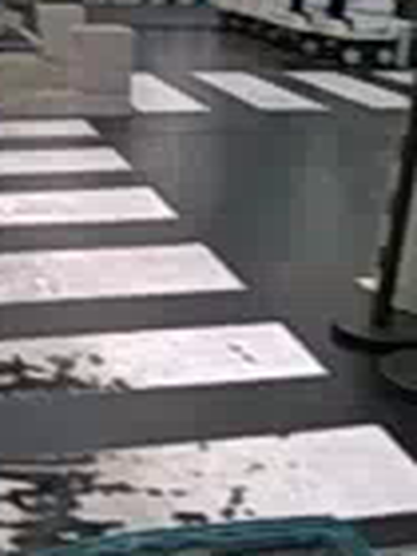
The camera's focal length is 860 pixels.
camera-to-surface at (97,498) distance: 1.94 meters
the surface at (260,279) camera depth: 3.43 meters
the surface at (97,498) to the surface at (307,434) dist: 0.64 meters
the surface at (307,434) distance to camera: 2.31 meters
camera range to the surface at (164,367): 2.64 meters
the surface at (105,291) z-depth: 3.21 meters
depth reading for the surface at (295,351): 2.83 meters
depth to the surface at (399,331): 2.96 meters
